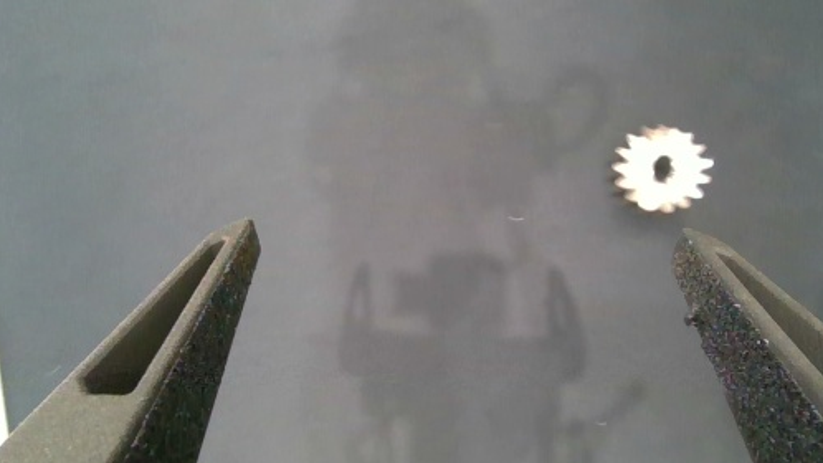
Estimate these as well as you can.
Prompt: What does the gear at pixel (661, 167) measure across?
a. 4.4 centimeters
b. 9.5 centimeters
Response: a. 4.4 centimeters

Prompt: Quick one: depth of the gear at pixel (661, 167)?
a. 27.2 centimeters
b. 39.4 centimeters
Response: a. 27.2 centimeters

